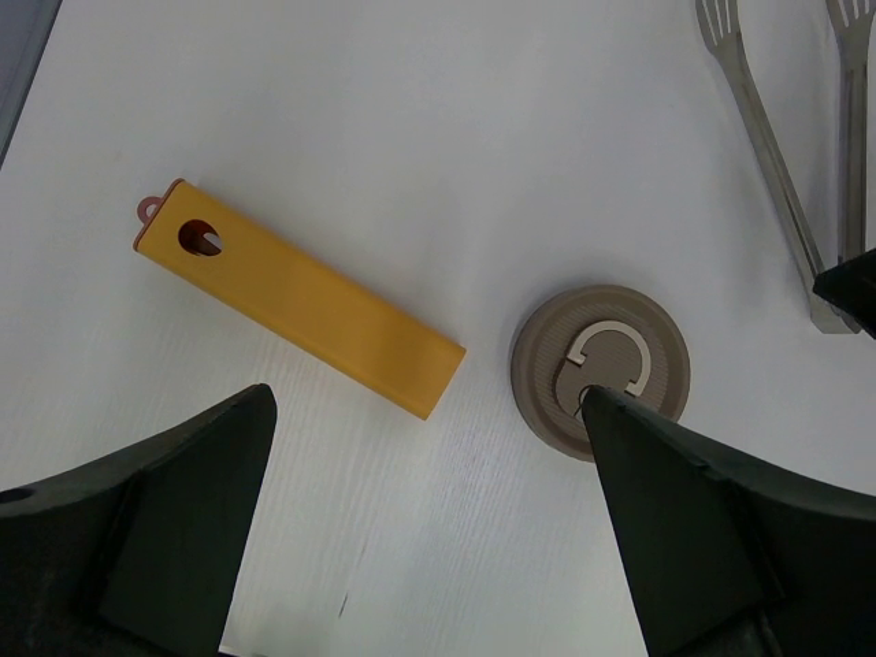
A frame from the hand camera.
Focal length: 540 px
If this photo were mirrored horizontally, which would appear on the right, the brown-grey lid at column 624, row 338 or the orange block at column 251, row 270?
The orange block
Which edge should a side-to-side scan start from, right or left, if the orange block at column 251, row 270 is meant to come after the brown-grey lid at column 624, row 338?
Right
